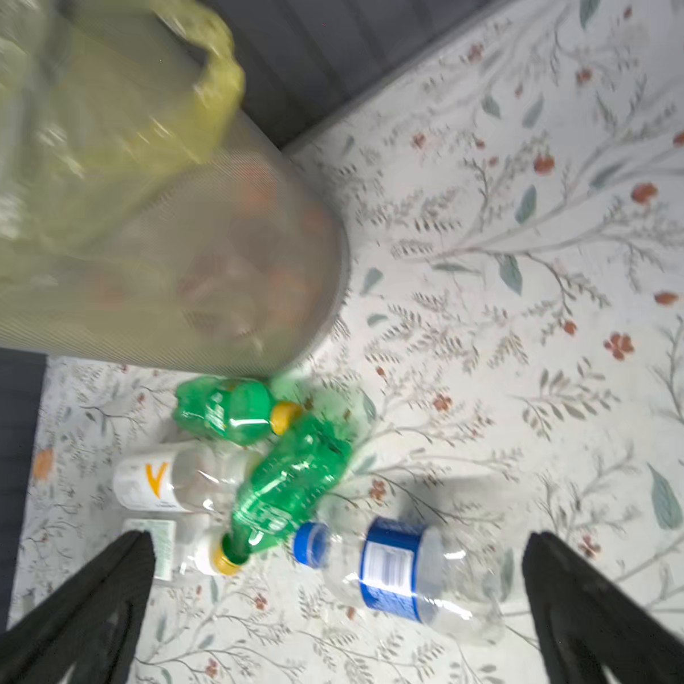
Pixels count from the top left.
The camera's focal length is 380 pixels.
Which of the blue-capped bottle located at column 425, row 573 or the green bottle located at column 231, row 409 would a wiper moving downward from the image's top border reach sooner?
The green bottle.
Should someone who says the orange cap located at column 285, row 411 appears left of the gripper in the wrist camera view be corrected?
No.
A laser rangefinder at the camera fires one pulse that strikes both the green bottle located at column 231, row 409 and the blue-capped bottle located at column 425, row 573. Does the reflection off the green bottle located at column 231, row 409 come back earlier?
No.
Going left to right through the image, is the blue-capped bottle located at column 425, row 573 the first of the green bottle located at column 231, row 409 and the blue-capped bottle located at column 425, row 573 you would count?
No.
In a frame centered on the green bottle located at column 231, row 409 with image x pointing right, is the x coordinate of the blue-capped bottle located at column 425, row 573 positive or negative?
Positive.
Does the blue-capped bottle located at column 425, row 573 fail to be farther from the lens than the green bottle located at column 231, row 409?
Yes.
